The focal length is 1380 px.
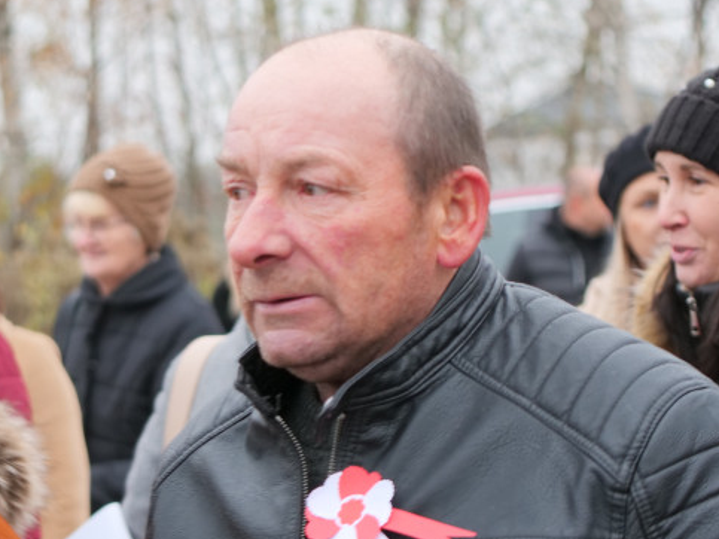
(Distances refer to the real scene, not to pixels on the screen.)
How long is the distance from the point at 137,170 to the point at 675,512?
393 centimetres

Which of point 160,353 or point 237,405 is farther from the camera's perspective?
point 160,353

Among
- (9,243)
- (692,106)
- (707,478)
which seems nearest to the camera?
(707,478)

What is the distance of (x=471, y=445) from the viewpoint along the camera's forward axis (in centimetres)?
168

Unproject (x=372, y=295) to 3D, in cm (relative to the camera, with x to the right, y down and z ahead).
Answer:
(2, 3, 172)

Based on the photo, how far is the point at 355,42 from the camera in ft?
5.75

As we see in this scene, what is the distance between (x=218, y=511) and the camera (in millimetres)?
1870

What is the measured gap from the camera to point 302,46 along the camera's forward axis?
1.77 meters

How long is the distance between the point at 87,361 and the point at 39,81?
15772 millimetres

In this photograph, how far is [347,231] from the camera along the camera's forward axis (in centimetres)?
169

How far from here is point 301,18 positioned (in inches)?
652

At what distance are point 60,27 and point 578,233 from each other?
44.1ft

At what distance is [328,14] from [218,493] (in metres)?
14.3

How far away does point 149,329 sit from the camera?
16.9ft

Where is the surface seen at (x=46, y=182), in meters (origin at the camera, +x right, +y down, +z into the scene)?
(-3.65, -1.01, 15.92)

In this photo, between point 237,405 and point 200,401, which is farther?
point 200,401

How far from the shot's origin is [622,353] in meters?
1.71

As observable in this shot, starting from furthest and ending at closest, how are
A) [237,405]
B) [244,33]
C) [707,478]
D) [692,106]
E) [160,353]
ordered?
[244,33]
[160,353]
[692,106]
[237,405]
[707,478]

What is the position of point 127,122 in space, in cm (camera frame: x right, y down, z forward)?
(-378, -239, 2222)

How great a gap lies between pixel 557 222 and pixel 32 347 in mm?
3940

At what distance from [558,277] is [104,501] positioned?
3.36 meters

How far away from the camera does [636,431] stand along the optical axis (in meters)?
1.60

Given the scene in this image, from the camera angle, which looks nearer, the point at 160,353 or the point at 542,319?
the point at 542,319
